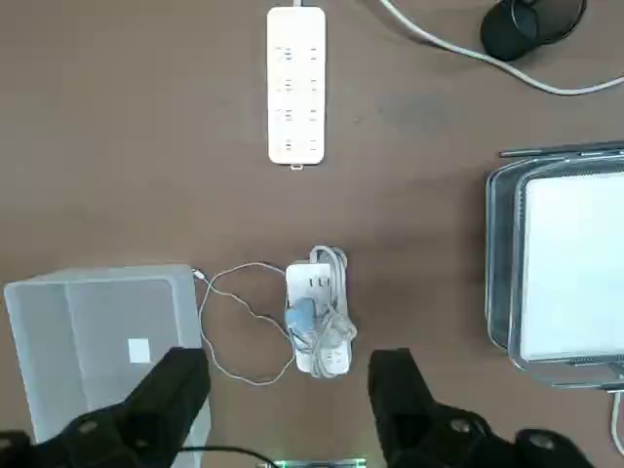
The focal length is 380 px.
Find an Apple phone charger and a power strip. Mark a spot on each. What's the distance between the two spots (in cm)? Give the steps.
Apple phone charger: at (139, 349), depth ≈ 63.7 cm
Power strip: at (294, 82), depth ≈ 53.3 cm
Offset across the image ≈ 49.1 cm
Depth offset = 63.7 − 53.3 = 10.4 cm
Distance = √(offset across the image² + depth offset²) = √(49.1² + 10.4²) = 50.2 cm
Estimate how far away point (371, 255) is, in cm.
60.3
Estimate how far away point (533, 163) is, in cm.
44.1
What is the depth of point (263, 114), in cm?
56.2
